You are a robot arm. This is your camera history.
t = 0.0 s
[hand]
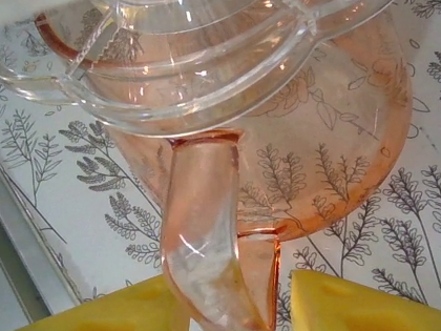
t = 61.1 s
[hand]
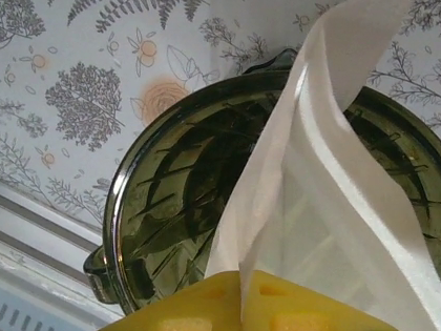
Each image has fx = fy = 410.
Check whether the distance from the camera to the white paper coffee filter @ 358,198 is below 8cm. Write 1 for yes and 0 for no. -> 0
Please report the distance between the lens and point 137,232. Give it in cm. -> 13.2
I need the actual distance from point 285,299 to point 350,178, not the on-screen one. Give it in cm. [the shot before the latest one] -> 4.7
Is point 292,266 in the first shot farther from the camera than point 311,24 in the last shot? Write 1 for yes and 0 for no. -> 0
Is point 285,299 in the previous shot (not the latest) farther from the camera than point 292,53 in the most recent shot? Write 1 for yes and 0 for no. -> 0
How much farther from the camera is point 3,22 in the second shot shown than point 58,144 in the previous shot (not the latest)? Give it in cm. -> 9.0
